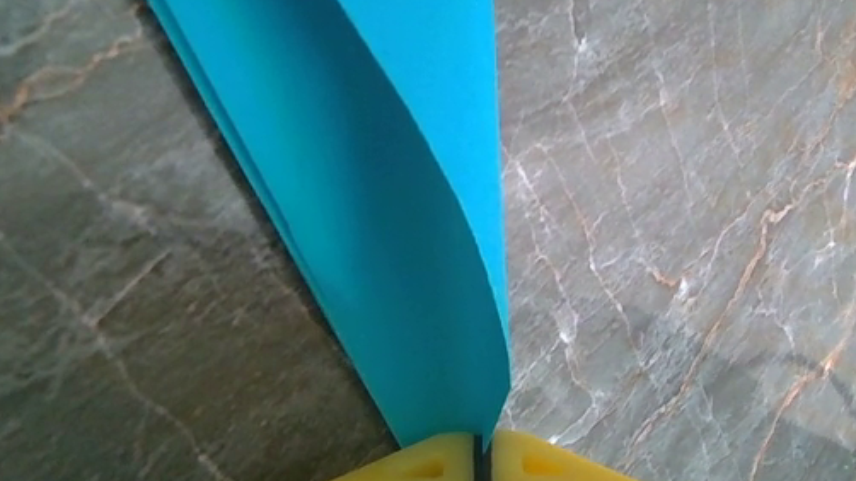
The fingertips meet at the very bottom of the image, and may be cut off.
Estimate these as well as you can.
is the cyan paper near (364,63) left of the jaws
Yes
